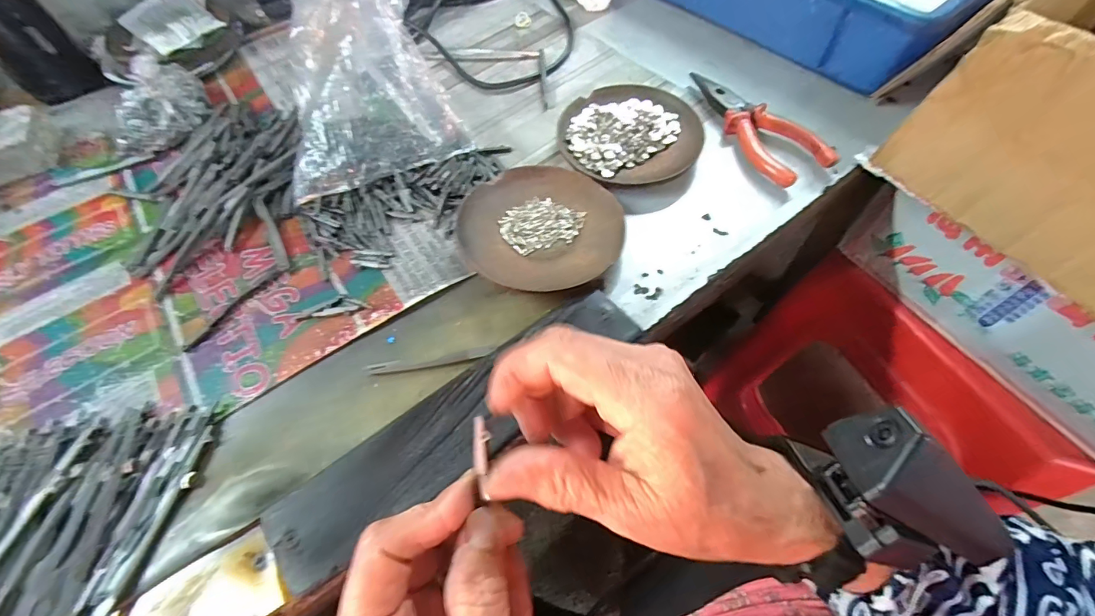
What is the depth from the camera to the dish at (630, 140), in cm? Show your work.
Edges: (556, 134), (704, 134)
Real size parallel to the image plane ≈ 12.1 cm
Size in pixels = 704 - 556 = 148 px
Focal length ≈ 460 px
Distance from the camera = focal length · real size / size in pixels = 460 · 12.1 / 148 = 37.6 cm
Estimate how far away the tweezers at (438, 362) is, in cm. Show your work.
Edges: (366, 371), (495, 349)
Real size parallel to the image plane ≈ 8.1 cm
Size in pixels = √((495 - 366)² + (371 - 349)²) = 131 px
Distance from the camera = focal length · real size / size in pixels = 460 · 8.1 / 131 = 28.4 cm
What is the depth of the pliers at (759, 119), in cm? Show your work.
Edges: (689, 73), (838, 162)
Real size parallel to the image plane ≈ 14.2 cm
Size in pixels = √((838 - 689)² + (162 - 73)²) = 174 px
Distance from the camera = focal length · real size / size in pixels = 460 · 14.2 / 174 = 37.5 cm
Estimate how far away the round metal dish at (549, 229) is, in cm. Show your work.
Edges: (454, 229), (625, 229)
Real size parallel to the image plane ≈ 12.1 cm
Size in pixels = 625 - 454 = 171 px
Distance from the camera = focal length · real size / size in pixels = 460 · 12.1 / 171 = 32.5 cm
